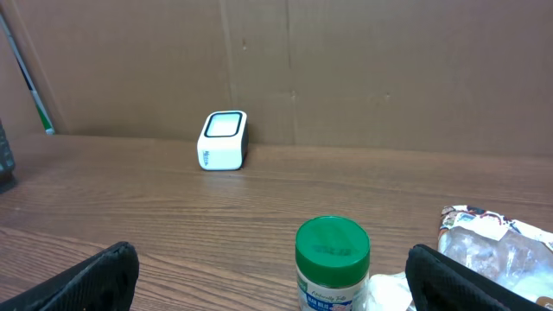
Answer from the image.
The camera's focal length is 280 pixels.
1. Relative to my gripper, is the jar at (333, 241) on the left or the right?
right
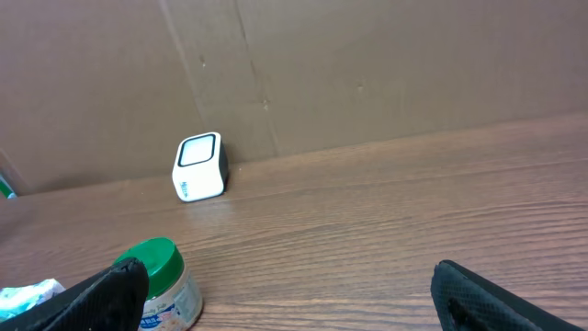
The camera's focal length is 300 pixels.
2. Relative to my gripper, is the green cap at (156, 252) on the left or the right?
left
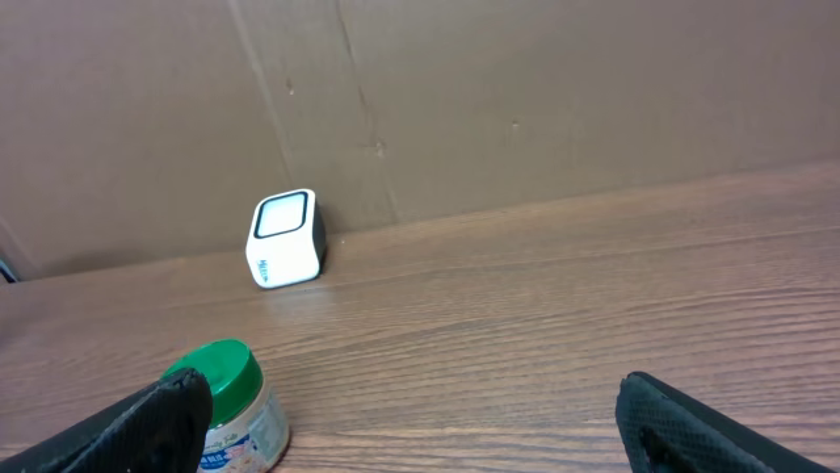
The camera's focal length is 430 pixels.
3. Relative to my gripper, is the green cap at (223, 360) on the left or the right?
left
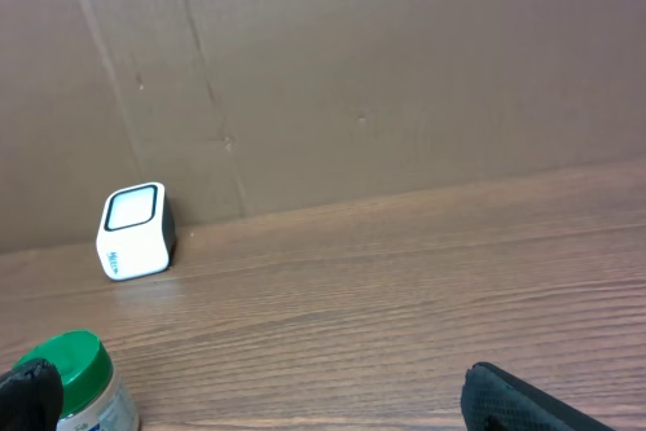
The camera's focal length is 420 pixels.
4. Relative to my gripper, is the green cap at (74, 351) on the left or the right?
left
